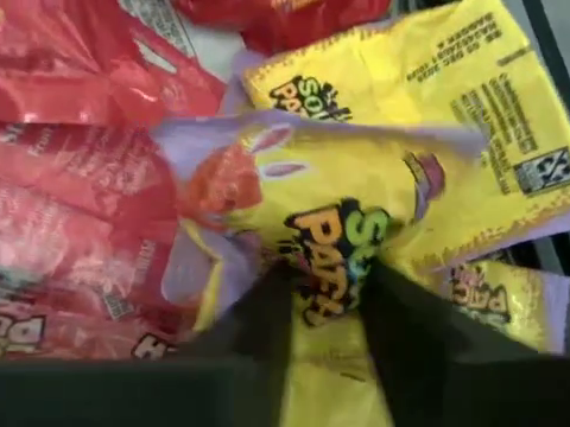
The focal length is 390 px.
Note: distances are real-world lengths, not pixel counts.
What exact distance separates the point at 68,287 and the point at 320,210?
0.065 meters

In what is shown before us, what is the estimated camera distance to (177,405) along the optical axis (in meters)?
0.035

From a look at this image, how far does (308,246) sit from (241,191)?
1.9cm

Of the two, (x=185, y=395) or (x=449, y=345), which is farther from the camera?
(x=449, y=345)

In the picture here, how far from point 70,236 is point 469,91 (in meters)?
0.104

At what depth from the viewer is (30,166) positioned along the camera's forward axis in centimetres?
9.5

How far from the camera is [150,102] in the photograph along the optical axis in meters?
0.100

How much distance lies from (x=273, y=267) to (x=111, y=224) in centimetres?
4.4

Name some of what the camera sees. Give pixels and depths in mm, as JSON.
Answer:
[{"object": "yellow packet", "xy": [321, 225], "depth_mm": 84}]

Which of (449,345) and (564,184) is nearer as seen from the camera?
(449,345)

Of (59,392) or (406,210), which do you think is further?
(406,210)

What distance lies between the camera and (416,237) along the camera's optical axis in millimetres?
94

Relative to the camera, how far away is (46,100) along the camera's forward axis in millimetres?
92

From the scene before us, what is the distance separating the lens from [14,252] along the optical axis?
0.301 feet

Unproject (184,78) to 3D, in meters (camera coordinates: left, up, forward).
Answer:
(0.028, 0.037, 0.107)

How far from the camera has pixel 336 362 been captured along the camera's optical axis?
0.332 feet

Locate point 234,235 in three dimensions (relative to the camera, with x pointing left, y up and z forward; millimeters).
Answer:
(12, -5, 92)

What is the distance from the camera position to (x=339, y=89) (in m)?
0.100
